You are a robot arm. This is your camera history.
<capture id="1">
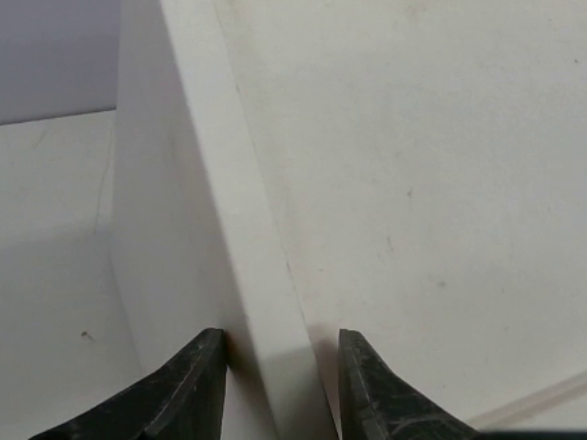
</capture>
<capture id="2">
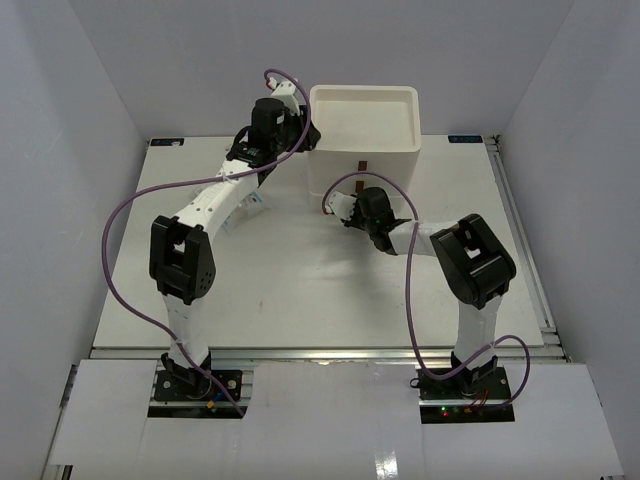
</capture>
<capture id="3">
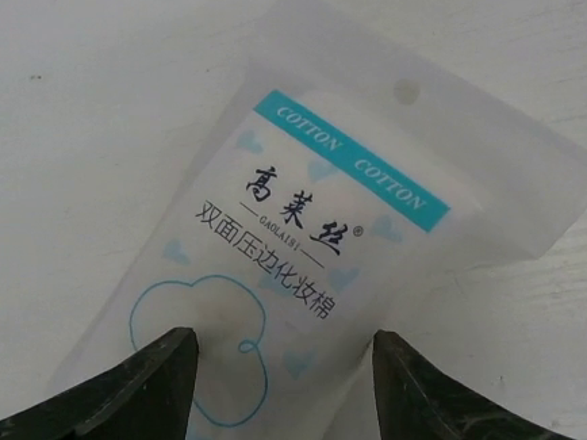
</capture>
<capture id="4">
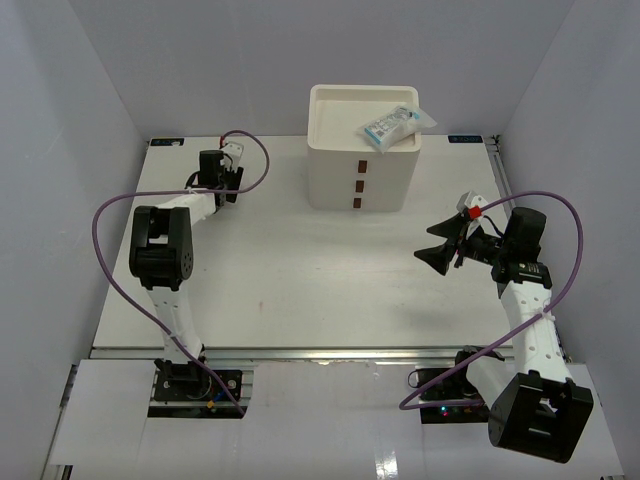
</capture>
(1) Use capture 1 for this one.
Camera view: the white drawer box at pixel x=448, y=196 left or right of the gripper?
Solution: right
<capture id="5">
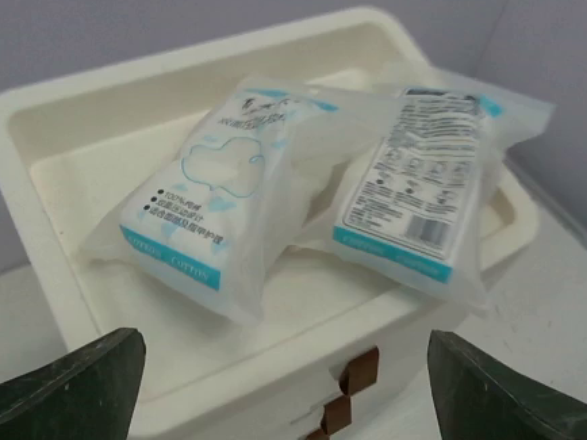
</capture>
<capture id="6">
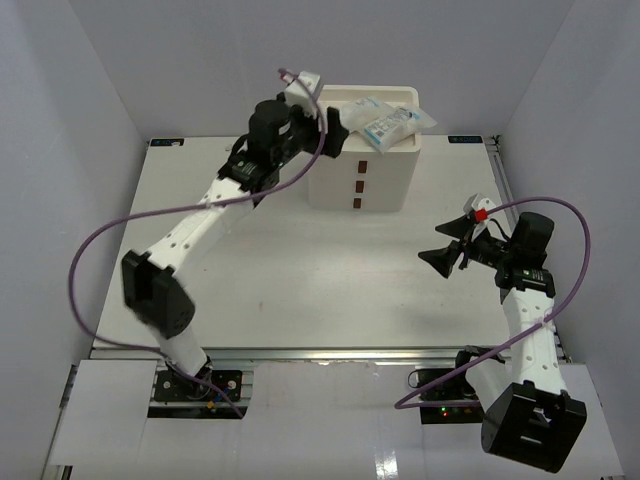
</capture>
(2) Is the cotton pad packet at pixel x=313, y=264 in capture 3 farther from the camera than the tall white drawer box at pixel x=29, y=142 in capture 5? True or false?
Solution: false
